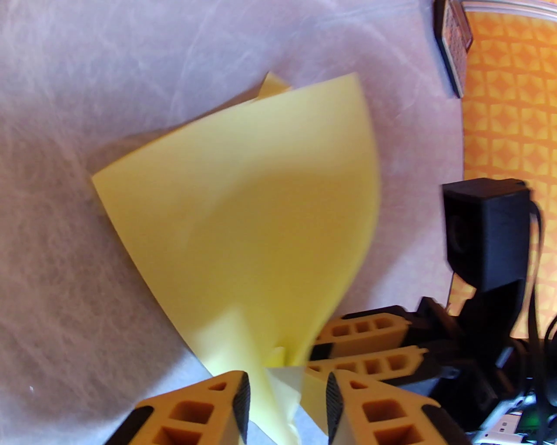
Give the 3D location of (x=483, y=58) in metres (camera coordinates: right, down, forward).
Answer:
(0.432, -0.368, 0.401)

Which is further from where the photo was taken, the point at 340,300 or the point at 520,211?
the point at 340,300

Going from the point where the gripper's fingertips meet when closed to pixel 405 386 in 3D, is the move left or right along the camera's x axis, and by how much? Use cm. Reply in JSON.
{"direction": "right", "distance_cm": 5.6}

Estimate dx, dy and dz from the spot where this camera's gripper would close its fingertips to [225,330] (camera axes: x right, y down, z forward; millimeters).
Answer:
(-16, -8, 17)

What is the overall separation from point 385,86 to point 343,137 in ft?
0.244

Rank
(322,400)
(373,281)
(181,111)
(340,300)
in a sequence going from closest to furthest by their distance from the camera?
(181,111) < (322,400) < (340,300) < (373,281)

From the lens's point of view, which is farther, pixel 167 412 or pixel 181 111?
pixel 181 111

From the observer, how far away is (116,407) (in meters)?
0.077

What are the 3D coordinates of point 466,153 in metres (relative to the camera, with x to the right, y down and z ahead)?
(0.399, -0.169, 0.506)

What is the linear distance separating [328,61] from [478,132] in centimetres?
53.8

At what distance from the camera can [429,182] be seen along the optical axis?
0.282m

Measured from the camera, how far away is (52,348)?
60mm

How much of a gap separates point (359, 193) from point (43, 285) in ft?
0.524

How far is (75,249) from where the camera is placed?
0.214 feet

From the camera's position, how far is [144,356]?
0.278 ft

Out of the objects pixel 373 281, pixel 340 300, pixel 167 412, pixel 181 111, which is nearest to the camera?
pixel 167 412

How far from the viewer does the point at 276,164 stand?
0.370 feet

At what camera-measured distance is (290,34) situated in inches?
4.21

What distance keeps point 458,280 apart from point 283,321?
2.076 ft

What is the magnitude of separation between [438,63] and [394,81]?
19.9cm

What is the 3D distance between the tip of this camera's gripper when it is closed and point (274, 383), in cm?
5.2

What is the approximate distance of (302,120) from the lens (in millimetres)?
120

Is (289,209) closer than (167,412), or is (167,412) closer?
(167,412)

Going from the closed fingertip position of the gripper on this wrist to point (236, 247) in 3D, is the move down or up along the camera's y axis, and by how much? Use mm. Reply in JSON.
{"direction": "up", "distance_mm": 40}

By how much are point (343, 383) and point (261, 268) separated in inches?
2.22

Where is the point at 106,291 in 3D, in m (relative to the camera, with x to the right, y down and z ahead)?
(-0.051, 0.017, 0.073)

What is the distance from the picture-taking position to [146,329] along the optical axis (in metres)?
0.085
